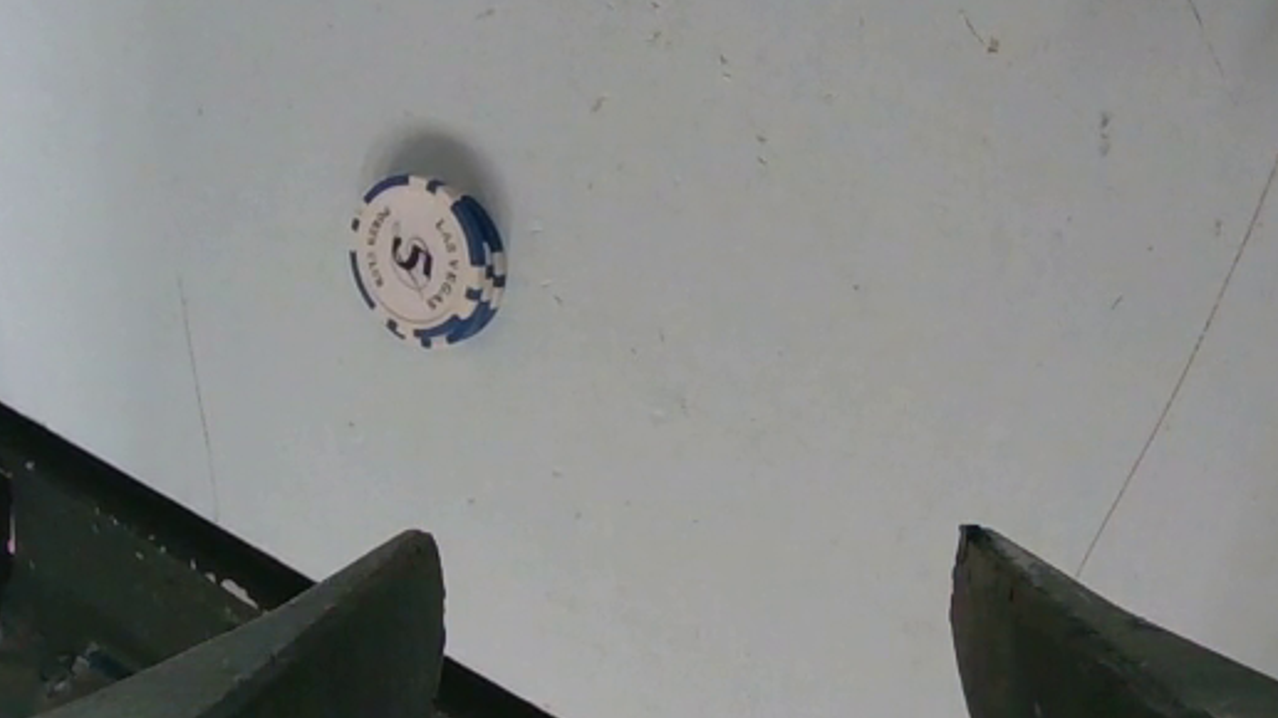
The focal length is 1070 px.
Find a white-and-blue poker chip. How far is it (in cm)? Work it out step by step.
Position in the image: (424, 241)
Edge pixels: (428, 179), (428, 345)
Size in the image = 345 - 179 = 166 px
Real size ≈ 4.1 cm
Depth = focal length · real size / size in the image = 1070 · 4.1 / 166 = 26.4 cm
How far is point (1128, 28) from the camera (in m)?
0.191
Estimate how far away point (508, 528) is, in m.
0.282
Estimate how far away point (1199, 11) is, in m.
0.185
